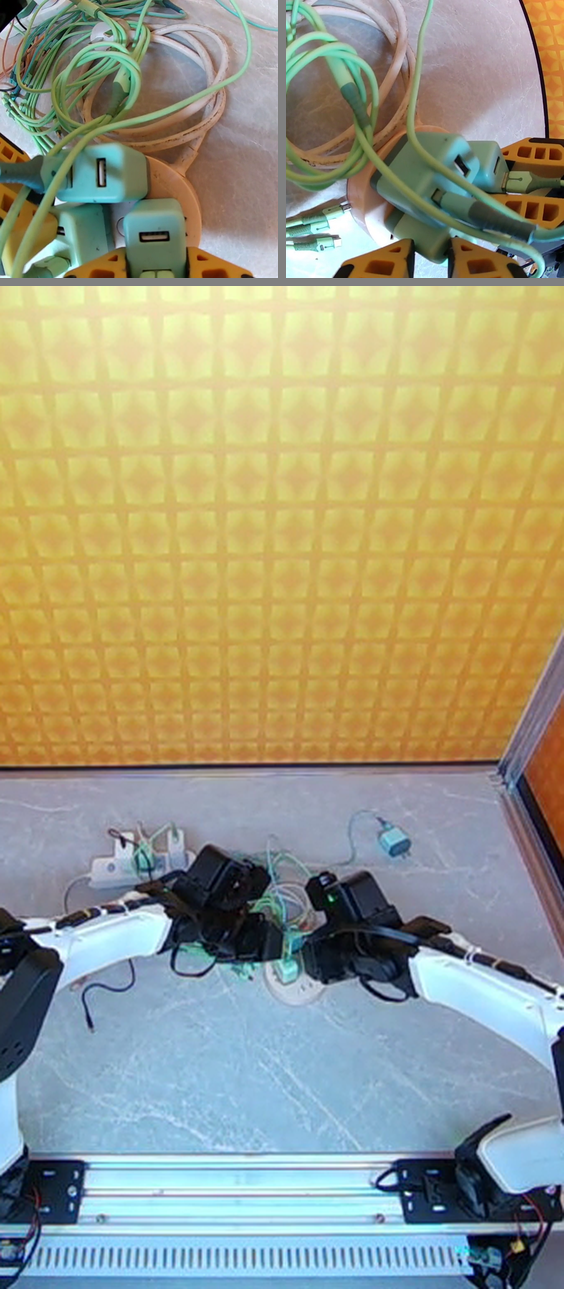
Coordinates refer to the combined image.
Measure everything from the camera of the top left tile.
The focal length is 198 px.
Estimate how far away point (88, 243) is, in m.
0.086
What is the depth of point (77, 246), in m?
0.079
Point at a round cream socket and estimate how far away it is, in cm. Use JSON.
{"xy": [174, 182], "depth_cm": 10.6}
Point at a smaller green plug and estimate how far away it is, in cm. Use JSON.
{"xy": [153, 232], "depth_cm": 7.5}
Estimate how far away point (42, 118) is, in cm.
14.8
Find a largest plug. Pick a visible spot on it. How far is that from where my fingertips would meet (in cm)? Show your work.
Where the fingertips would meet: pixel (163, 249), depth ≈ 9.0 cm
Largest plug: pixel (102, 173), depth ≈ 8.2 cm
Ahead = object depth - fingertip depth = 8.2 - 9.0 = -0.8 cm
Right of the fingertips ≈ -2.7 cm
Down from the fingertips ≈ -4.0 cm
Total distance = sqrt(ahead^2 + right^2 + down^2) = sqrt((-0.8)^2 + (-2.7)^2 + (-4.0)^2) = 4.9 cm
